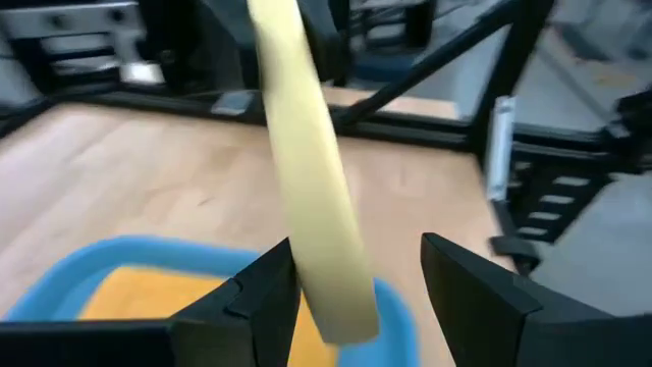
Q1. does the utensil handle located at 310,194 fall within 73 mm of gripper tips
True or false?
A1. True.

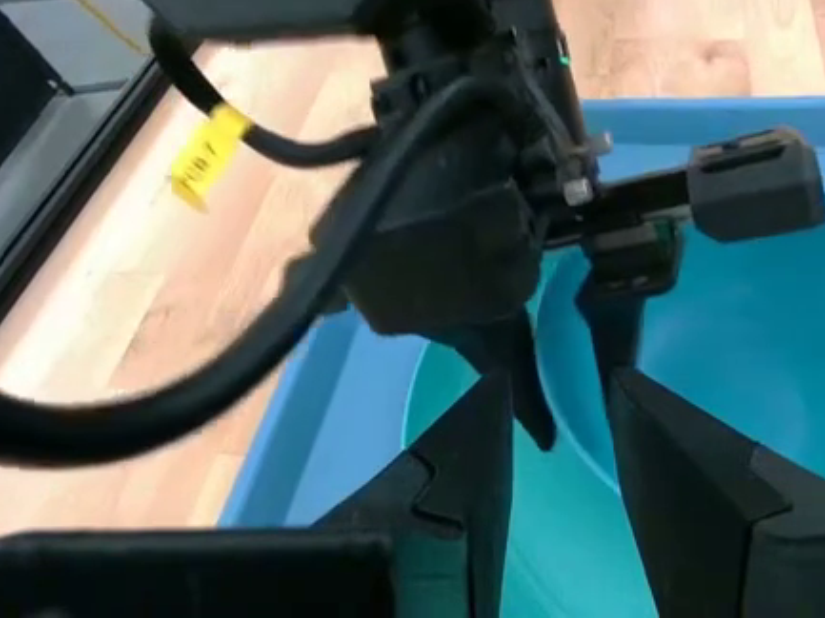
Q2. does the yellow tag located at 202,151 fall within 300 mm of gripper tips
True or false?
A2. True.

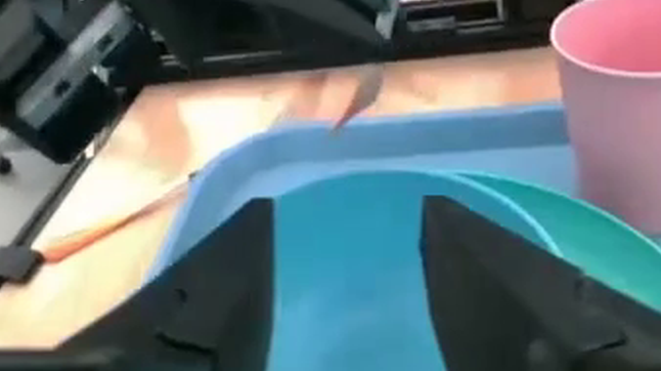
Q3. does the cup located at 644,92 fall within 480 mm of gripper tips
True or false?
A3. True.

